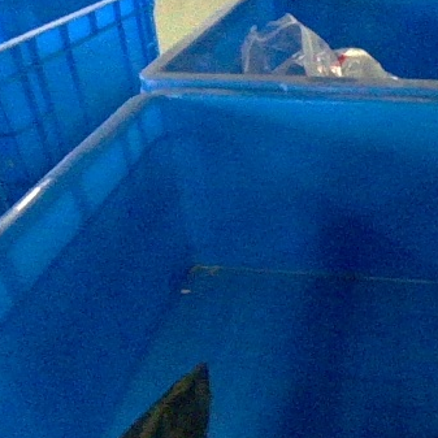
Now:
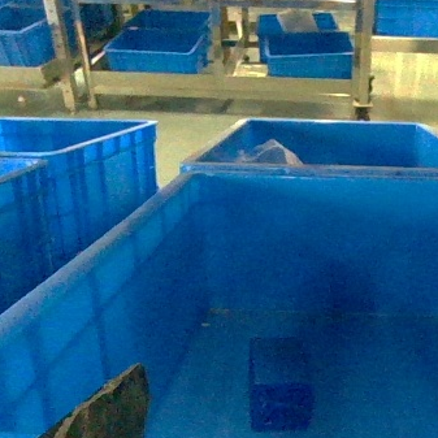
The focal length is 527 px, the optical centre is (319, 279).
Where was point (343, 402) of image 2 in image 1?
[342, 433]
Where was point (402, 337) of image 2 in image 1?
[434, 321]
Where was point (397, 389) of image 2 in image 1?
[416, 413]
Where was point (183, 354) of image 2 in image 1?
[148, 343]
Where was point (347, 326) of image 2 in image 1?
[364, 299]
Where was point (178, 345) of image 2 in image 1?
[136, 339]
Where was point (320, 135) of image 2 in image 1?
out of view
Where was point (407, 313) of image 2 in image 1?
out of view
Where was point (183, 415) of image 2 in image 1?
out of view
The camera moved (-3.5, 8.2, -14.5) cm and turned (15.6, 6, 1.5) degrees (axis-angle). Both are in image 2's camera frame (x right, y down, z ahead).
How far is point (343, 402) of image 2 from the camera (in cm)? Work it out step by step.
In image 1: (342, 433)
Lens distortion: small
Without the rotation = (342, 433) rotated by (-15.6, -6, -1.5) degrees = (292, 607)
Shift in y = 607 - 402 = 205 px
Pixels from centre = 607 - 279 = 328 px
Depth = (focal length * move down - pixels from centre * move ahead) / shift = (527 * 8.2 - 328 * (-14.5)) / 205 = (4321.4 - (-4756)) / 205 = 9077.4 / 205 = 44.3 cm
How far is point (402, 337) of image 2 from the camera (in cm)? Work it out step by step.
In image 1: (434, 321)
Lens distortion: small
Without the rotation = (434, 321) rotated by (-15.6, -6, -1.5) degrees = (385, 468)
Shift in y = 468 - 337 = 131 px
Pixels from centre = 468 - 279 = 189 px
Depth = (focal length * move down - pixels from centre * move ahead) / shift = (527 * 8.2 - 189 * (-14.5)) / 131 = (4321.4 - (-2740.5)) / 131 = 7061.9 / 131 = 53.9 cm
